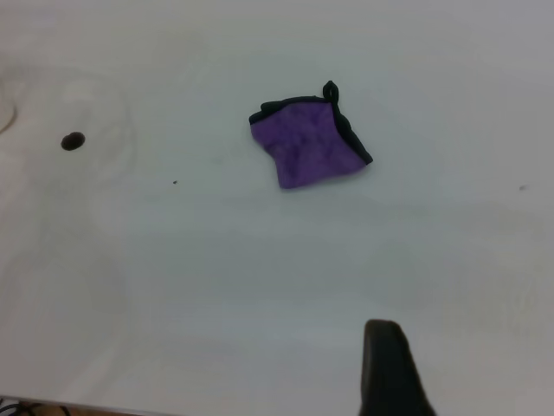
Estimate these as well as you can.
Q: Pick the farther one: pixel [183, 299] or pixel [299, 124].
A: pixel [299, 124]
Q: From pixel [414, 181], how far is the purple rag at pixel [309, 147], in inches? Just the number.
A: 4.7
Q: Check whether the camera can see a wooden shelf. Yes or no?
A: no
